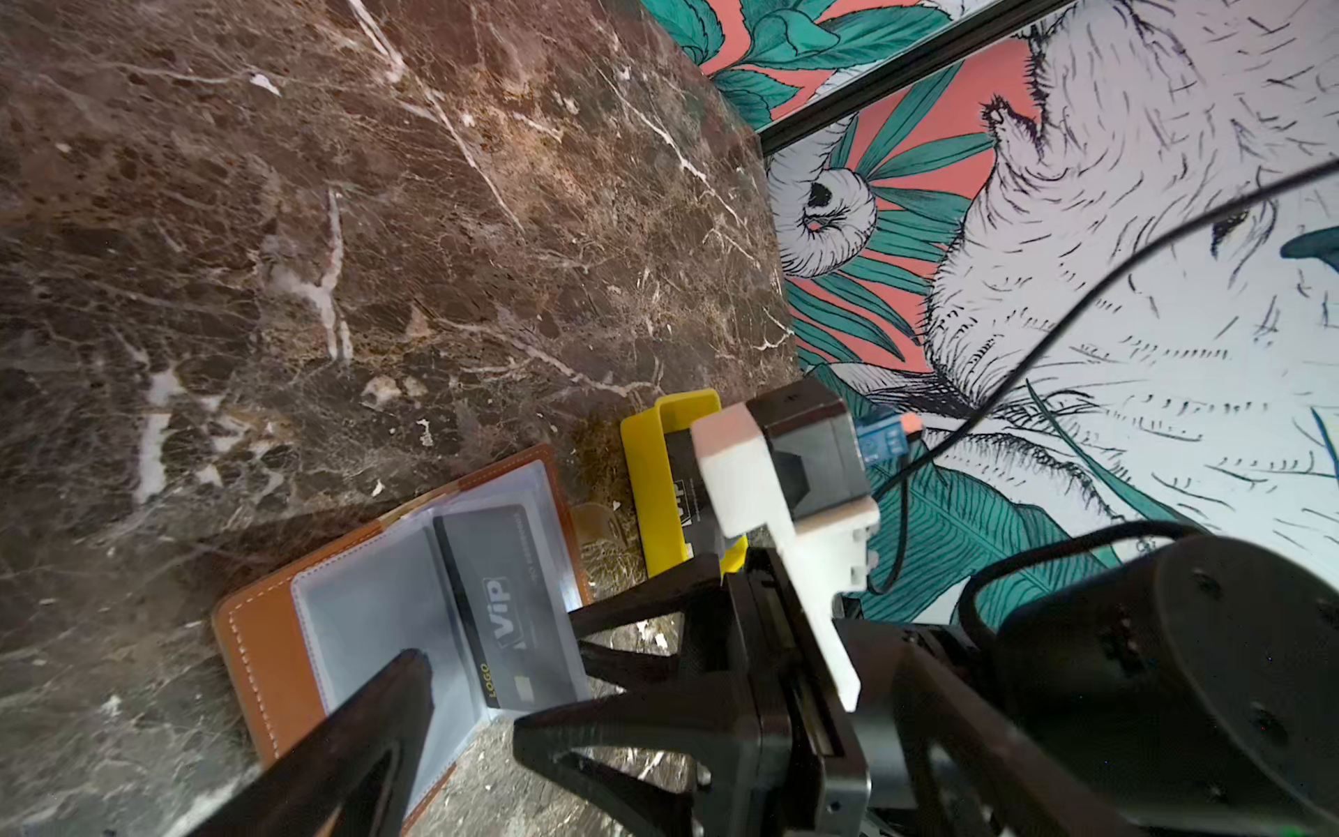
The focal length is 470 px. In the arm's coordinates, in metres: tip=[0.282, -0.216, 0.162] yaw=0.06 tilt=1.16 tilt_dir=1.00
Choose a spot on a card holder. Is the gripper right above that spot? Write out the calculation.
Card holder: at (260, 653)
Spot straight below the gripper: (346, 642)
Error right in the image ≈ -0.025 m
Error up in the image ≈ -0.001 m
Image right, in the arm's axes = (cos(yaw), sin(yaw)) = (cos(0.06), sin(0.06)) = (0.998, 0.060)
Image up, in the arm's axes = (-sin(yaw), cos(yaw)) = (-0.060, 0.998)
Move = error right × image right + error up × image up = -0.025 × (0.998, 0.060) + (-0.001) × (-0.060, 0.998) = (-0.025, -0.002) m
New position = tip + move = (0.282, -0.216) + (-0.025, -0.002) = (0.257, -0.218) m
Distance to move = √((-0.025)² + (-0.002)²) = 0.025 m
Lined up (within 0.02 m)? 0.025 ≥ 0.02, so no
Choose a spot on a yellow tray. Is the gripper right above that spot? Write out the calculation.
Yellow tray: at (653, 478)
Spot straight below the gripper: (346, 642)
Error right in the image ≈ 0.165 m
Error up in the image ≈ 0.083 m
Image right, in the arm's axes = (cos(yaw), sin(yaw)) = (cos(0.06), sin(0.06)) = (0.998, 0.060)
Image up, in the arm's axes = (-sin(yaw), cos(yaw)) = (-0.060, 0.998)
Move = error right × image right + error up × image up = 0.165 × (0.998, 0.060) + 0.083 × (-0.060, 0.998) = (0.160, 0.093) m
New position = tip + move = (0.282, -0.216) + (0.160, 0.093) = (0.442, -0.123) m
Distance to move = √(0.160² + 0.093²) = 0.185 m
Lined up (within 0.02 m)? 0.185 ≥ 0.02, so no
